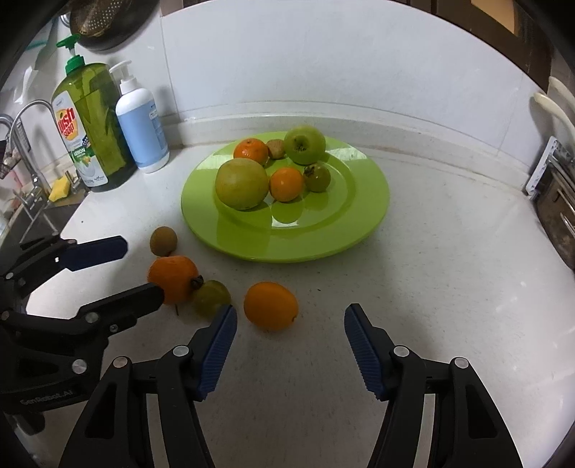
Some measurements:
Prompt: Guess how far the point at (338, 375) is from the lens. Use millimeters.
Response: It's 130 mm away.

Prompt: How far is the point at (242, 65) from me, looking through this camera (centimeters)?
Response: The camera is 23 cm from the point at (242, 65).

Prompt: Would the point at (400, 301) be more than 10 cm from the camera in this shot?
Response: Yes.

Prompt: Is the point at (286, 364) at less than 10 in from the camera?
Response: Yes.

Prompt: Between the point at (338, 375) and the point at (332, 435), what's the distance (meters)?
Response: That's roughly 0.04 m.

